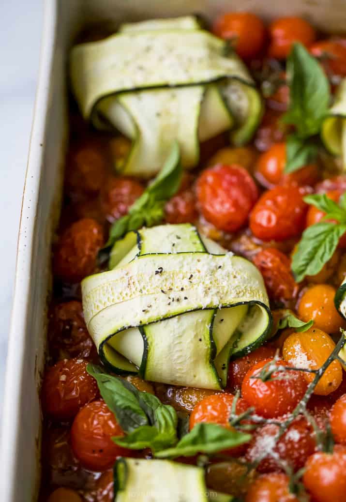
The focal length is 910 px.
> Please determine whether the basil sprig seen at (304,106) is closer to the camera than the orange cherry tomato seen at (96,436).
no
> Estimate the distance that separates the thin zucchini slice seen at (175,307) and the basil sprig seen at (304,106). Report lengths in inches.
4.6
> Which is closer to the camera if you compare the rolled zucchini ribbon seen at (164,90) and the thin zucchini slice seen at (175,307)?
thin zucchini slice
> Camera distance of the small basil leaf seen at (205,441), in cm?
27.7
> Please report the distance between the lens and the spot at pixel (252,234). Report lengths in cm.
36.3
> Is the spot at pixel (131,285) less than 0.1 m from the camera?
no
